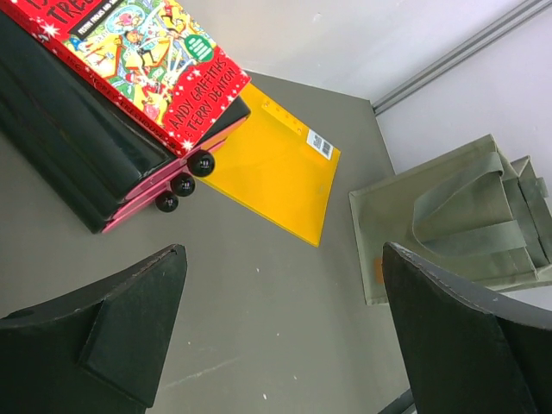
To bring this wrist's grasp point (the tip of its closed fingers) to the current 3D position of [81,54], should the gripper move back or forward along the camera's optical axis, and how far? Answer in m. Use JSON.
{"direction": "forward", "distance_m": 0.123}

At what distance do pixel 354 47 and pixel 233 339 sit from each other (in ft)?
2.028

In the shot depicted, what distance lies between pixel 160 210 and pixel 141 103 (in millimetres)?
197

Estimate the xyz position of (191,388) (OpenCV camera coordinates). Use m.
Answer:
(-0.115, 0.235, 0.435)

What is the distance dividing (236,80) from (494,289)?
48.2 cm

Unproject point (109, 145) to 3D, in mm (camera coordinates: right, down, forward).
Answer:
(-149, -54, 292)

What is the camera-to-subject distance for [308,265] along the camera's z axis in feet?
2.043

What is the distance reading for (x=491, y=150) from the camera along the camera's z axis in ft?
1.791

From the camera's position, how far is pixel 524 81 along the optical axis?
735 mm

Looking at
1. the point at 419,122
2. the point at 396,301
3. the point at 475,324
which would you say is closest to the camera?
the point at 475,324

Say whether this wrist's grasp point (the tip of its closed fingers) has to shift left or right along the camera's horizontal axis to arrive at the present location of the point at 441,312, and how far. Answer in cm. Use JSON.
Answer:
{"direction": "right", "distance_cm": 4.4}

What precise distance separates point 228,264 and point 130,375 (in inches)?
16.91

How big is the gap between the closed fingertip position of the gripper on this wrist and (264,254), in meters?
0.427

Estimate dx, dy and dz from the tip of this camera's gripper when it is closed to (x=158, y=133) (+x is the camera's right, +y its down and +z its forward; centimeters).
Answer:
(-11.0, -8.6, 15.1)

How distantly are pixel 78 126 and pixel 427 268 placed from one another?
11.83 inches

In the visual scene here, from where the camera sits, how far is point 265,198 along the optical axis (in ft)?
1.991

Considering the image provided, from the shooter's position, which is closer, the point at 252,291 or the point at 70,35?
the point at 70,35

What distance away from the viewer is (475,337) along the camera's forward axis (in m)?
0.076

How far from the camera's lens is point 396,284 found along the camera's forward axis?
0.428ft

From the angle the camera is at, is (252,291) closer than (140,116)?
No

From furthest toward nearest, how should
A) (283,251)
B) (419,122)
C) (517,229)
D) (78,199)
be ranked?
1. (419,122)
2. (283,251)
3. (517,229)
4. (78,199)

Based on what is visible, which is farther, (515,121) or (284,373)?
(515,121)

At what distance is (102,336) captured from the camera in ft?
0.271

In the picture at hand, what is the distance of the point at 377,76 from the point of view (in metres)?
0.846

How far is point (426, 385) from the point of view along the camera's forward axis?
0.103 m

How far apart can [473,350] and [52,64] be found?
0.345m

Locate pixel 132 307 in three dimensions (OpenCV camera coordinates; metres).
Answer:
(-0.043, 0.029, 0.098)
